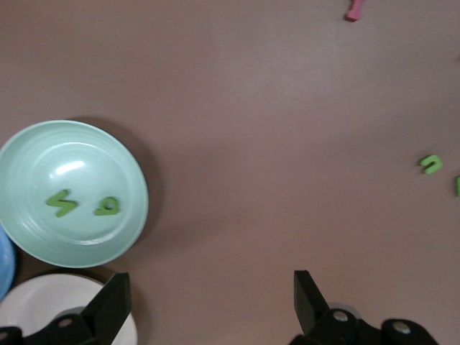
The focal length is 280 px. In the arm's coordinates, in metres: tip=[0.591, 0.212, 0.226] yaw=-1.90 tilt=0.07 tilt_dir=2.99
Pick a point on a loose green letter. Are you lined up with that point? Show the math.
Loose green letter: at (430, 163)
Spot straight below the gripper: (219, 185)
Offset right in the picture ~ 0.305 m
Offset up in the picture ~ 0.027 m
Picture right, in the arm's axes = (cos(yaw), sin(yaw)) = (cos(-1.90), sin(-1.90)) = (-0.323, -0.946)
Picture up, in the arm's axes = (-sin(yaw), cos(yaw)) = (0.946, -0.323)
Move = offset right * picture right + offset up * picture up = 0.305 * (-0.323, -0.946) + 0.027 * (0.946, -0.323) = (-0.073, -0.297) m
Target = tip + move = (0.591, 0.212) + (-0.073, -0.297) = (0.518, -0.085) m
Distance to move = sqrt((-0.073)**2 + (-0.297)**2) = 0.306 m
Lined up (within 0.02 m)? 0.306 >= 0.02, so no
